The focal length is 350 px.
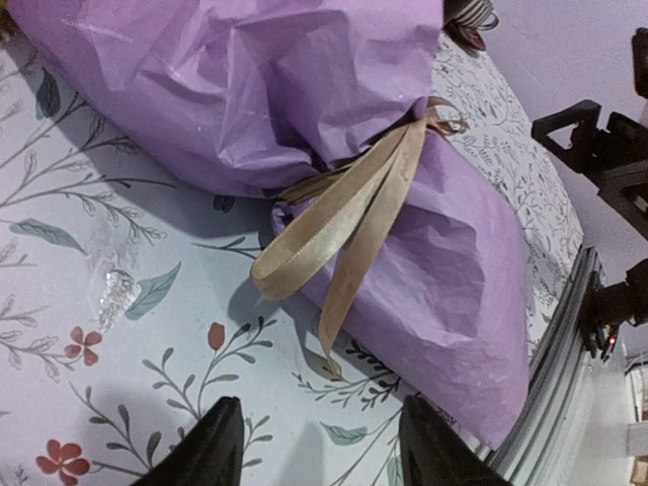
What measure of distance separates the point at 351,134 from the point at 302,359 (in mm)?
99

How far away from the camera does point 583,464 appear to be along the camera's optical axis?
286mm

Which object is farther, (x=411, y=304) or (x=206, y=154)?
(x=411, y=304)

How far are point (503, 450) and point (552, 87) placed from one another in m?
0.671

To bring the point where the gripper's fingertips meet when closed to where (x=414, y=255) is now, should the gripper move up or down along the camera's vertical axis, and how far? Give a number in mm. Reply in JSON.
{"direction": "up", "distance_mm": 45}

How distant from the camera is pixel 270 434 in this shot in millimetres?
129

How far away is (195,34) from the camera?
0.294ft

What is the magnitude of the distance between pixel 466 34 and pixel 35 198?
621 millimetres

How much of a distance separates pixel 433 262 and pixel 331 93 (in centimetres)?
7.7

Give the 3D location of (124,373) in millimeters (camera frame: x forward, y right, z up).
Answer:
(107, -73, -50)

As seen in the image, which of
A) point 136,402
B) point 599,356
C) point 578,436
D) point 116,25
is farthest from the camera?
point 599,356

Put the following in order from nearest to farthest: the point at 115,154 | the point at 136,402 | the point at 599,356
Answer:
the point at 136,402 → the point at 115,154 → the point at 599,356

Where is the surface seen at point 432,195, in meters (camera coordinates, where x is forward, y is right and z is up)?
(0.129, 0.043, 0.017)

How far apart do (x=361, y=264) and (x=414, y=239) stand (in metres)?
0.029

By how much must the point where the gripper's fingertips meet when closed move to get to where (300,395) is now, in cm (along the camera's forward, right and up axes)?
(4.9, -1.0, -1.8)

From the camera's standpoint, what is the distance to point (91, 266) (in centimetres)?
11.3

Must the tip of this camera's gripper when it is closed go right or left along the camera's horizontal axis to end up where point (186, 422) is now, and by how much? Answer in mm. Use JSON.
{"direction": "left", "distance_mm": 52}

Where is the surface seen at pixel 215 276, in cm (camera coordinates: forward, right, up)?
(14.2, -4.5, -1.6)

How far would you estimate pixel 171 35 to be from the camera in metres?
0.088

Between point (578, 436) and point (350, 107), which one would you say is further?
point (578, 436)

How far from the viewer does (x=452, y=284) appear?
13.5 cm

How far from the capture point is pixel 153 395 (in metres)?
0.110

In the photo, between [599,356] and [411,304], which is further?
[599,356]

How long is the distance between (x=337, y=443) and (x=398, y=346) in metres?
0.058

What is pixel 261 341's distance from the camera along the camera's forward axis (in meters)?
0.143

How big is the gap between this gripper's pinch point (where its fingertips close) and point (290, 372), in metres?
0.053

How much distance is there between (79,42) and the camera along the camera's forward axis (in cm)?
8.2
